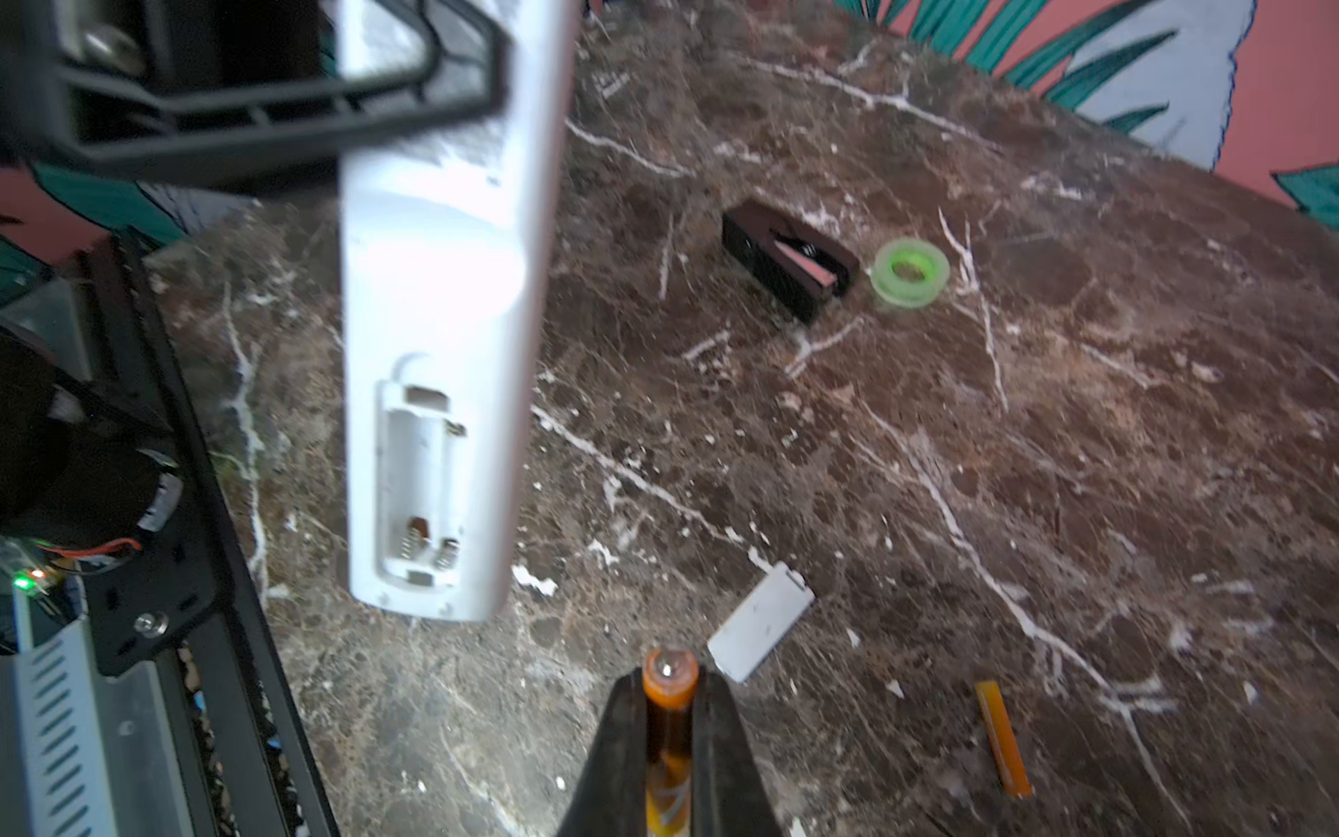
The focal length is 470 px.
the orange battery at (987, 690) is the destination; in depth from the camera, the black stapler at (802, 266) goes closer
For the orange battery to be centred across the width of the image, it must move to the left.
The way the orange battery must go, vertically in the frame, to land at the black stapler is up.
